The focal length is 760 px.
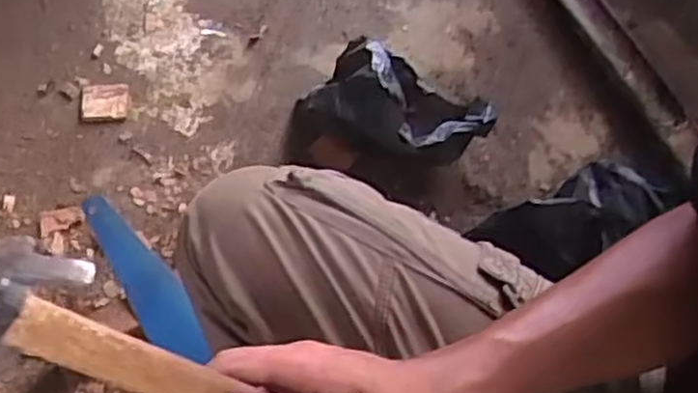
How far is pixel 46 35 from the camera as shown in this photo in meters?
1.04

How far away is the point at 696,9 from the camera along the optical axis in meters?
1.25

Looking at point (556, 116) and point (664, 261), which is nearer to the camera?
point (664, 261)

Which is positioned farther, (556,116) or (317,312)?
(556,116)

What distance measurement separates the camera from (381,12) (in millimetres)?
1160

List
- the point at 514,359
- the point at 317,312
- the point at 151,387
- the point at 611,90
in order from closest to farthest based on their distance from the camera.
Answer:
the point at 151,387 → the point at 514,359 → the point at 317,312 → the point at 611,90

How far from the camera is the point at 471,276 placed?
1.745 ft

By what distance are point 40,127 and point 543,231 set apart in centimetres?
64.2

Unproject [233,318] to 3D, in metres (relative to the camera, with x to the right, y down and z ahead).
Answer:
(-0.082, 0.086, 0.541)

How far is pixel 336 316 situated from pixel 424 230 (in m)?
0.10

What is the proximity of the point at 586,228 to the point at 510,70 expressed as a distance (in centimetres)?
34.6

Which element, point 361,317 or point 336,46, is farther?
point 336,46

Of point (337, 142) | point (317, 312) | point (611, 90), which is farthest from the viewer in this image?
point (611, 90)

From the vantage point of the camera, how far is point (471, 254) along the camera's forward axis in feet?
1.80

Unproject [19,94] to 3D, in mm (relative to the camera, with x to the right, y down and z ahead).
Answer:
(-434, -135, 994)

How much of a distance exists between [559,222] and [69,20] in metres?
0.71

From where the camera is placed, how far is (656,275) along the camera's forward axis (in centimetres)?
46.6

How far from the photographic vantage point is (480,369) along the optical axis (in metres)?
0.42

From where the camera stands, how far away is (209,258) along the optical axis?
521 mm

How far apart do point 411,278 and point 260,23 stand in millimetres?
705

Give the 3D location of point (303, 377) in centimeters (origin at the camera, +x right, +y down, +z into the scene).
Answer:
(-2.3, 9.3, 39.3)

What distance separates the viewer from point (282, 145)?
3.359 ft

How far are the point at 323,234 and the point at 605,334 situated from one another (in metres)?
0.19
